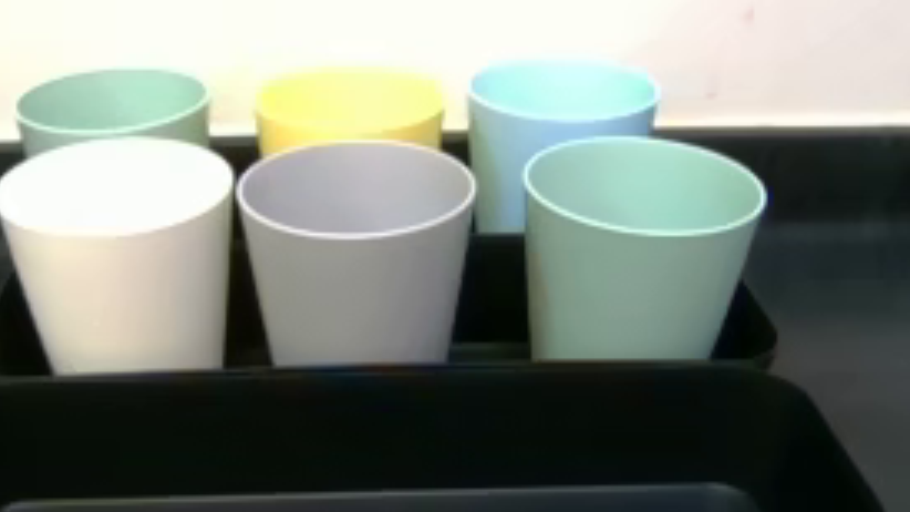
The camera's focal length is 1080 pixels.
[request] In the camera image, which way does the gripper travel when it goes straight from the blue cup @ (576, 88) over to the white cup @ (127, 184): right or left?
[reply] Left
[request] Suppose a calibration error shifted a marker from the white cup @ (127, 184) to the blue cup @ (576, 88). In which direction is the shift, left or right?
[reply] Right
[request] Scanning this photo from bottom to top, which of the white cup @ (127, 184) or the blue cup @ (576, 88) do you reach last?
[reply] The blue cup
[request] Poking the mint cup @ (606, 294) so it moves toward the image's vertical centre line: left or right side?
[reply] Right
